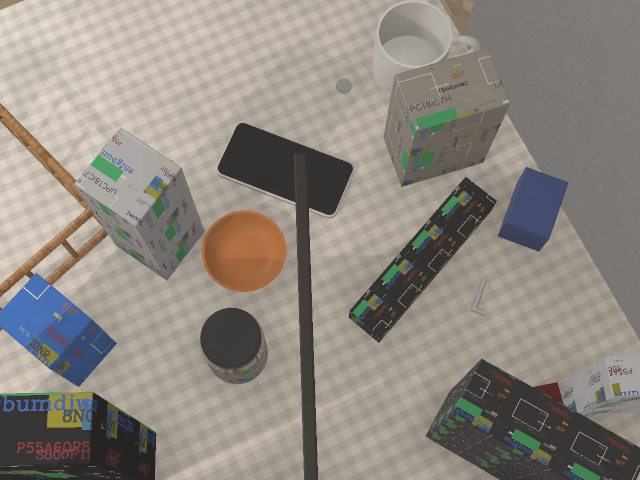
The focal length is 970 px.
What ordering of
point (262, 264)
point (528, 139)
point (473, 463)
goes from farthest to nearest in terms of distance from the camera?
point (528, 139), point (262, 264), point (473, 463)

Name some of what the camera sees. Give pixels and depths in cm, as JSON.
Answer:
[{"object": "bowl", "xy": [244, 251], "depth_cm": 108.6}]

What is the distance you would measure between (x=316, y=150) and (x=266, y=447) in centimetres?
34.1

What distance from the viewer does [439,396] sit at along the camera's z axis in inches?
41.11

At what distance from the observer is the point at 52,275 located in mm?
1069

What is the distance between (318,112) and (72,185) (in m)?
0.300

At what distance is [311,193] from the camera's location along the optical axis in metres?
1.102

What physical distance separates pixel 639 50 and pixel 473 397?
0.715m

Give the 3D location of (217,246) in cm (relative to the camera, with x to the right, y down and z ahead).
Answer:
(-11.5, 0.7, 108.3)

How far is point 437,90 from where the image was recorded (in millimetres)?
969

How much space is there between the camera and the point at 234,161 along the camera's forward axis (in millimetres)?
1112

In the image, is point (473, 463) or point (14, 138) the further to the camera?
point (14, 138)

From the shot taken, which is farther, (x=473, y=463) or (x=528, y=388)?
(x=473, y=463)

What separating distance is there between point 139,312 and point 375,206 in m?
0.291

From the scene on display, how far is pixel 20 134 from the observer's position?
104.1cm

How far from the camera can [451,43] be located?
1.094 meters

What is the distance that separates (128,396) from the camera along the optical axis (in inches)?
41.01

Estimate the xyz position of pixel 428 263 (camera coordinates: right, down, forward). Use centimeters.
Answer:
(11.8, 2.6, 104.9)
